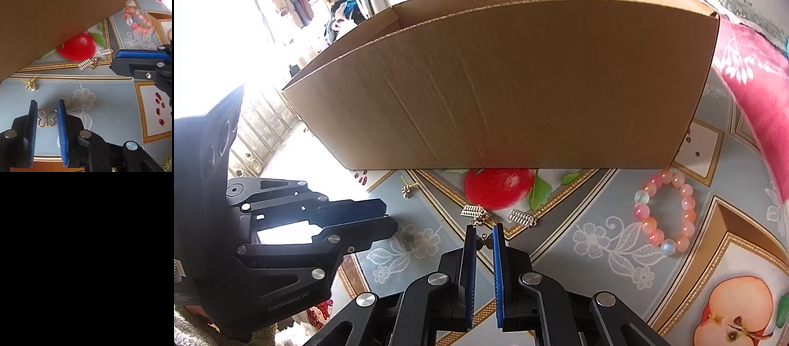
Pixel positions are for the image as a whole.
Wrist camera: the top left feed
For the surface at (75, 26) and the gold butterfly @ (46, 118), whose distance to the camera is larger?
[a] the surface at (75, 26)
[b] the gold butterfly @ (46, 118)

a

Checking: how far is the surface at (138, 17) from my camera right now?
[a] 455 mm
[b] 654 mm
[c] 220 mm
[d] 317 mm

c

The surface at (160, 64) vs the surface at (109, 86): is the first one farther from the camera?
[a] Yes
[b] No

b

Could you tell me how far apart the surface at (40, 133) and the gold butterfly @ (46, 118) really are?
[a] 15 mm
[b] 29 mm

a

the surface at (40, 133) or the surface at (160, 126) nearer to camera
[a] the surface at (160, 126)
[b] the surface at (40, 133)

b

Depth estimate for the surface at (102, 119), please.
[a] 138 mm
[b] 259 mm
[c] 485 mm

a

